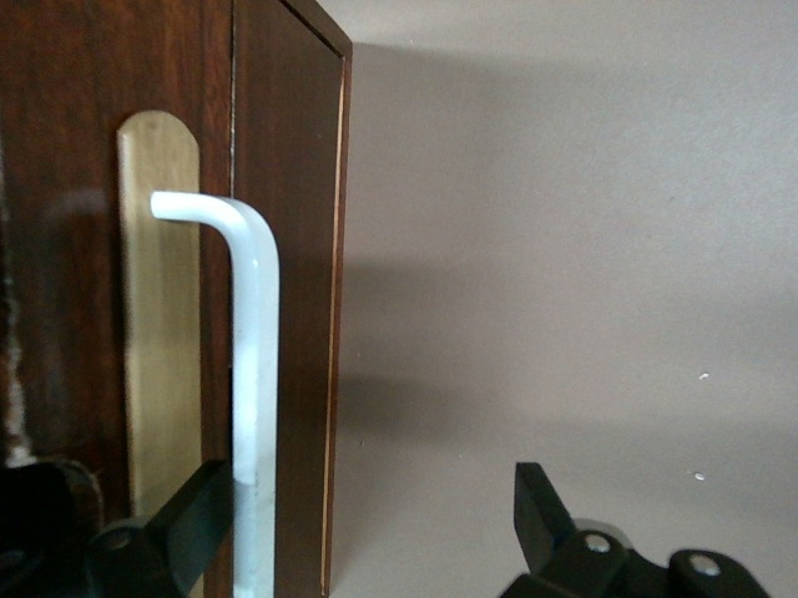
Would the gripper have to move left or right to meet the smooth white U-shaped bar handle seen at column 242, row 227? To reach the smooth white U-shaped bar handle seen at column 242, row 227, the hand has to go left.
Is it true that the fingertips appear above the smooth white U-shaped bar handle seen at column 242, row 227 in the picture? No.
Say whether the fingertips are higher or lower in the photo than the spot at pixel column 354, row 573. The fingertips are higher in the photo.
